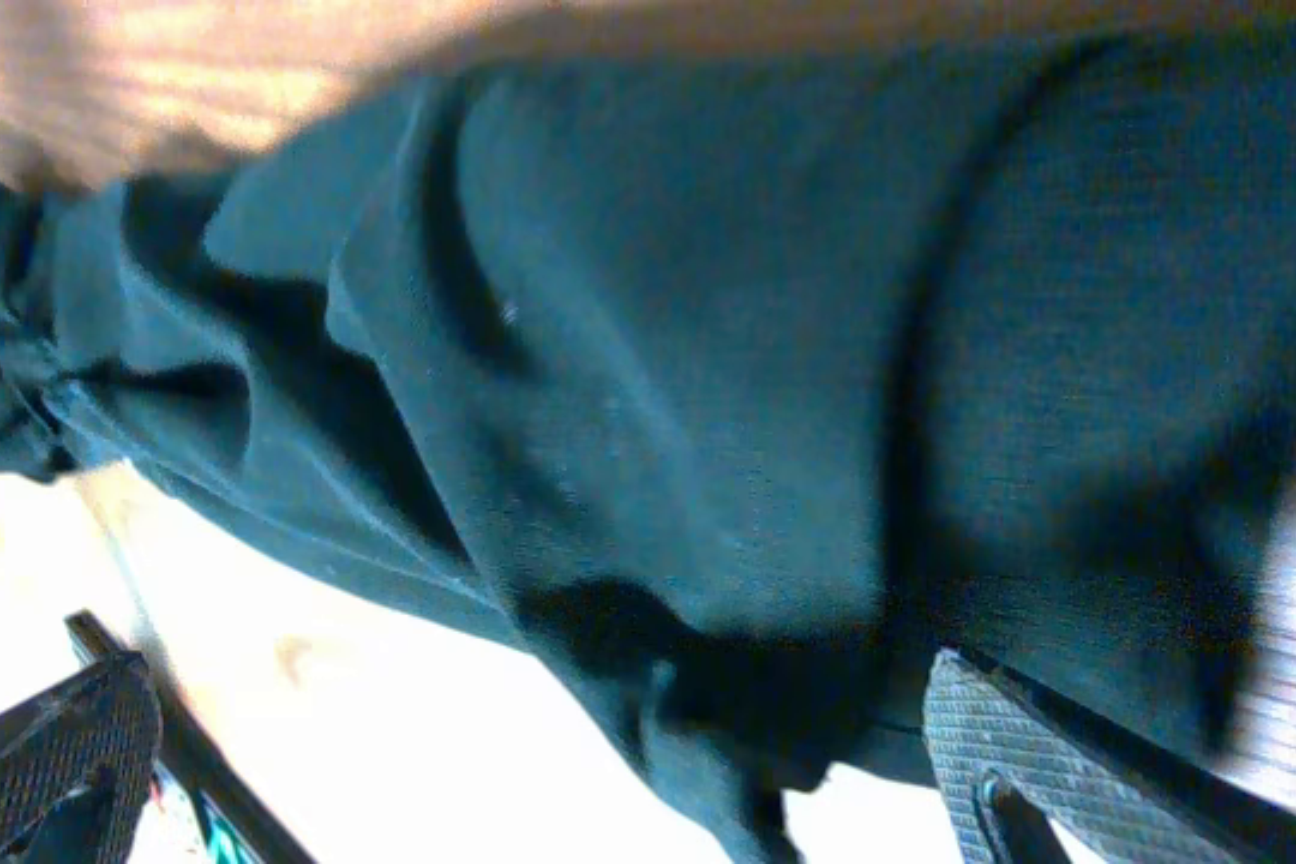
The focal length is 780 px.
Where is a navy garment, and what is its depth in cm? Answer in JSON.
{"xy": [747, 375], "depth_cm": 10.1}
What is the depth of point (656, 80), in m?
0.115
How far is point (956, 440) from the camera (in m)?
0.093
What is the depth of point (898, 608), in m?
0.108
